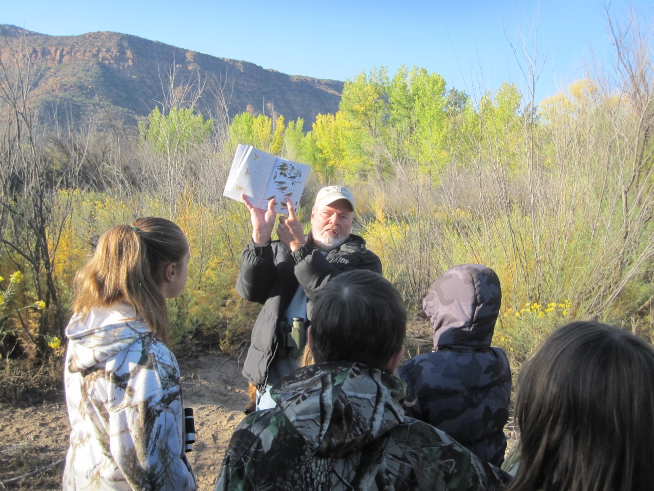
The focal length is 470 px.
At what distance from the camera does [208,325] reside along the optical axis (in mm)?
5098

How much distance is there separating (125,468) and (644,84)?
4.88 metres

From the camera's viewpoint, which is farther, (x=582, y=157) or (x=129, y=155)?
(x=129, y=155)

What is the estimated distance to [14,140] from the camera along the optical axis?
12.1 ft

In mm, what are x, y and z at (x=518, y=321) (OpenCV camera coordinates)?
(1720, 679, 4180)

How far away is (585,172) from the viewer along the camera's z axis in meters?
4.37

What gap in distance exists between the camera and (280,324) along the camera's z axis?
236cm

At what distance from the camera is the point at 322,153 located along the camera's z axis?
116 ft

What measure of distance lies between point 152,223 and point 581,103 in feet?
14.3

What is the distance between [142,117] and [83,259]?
49875 mm

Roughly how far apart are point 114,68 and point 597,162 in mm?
72148

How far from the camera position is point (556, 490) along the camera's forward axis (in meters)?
0.89

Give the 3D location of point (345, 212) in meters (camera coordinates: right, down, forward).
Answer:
(0.11, -0.19, 2.73)

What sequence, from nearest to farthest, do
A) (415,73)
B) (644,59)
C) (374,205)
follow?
(644,59) < (374,205) < (415,73)

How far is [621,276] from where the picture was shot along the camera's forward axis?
14.3 ft

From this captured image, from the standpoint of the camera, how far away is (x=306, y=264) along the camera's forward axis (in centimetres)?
222

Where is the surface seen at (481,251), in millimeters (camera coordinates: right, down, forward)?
(1670, 60, 5031)

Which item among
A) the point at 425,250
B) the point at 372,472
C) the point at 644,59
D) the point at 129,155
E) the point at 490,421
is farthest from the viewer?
the point at 129,155

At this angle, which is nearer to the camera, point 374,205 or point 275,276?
point 275,276

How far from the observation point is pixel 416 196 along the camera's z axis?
509 cm

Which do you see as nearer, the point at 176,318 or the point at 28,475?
the point at 28,475

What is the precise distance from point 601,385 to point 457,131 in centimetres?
406

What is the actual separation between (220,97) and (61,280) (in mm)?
3033
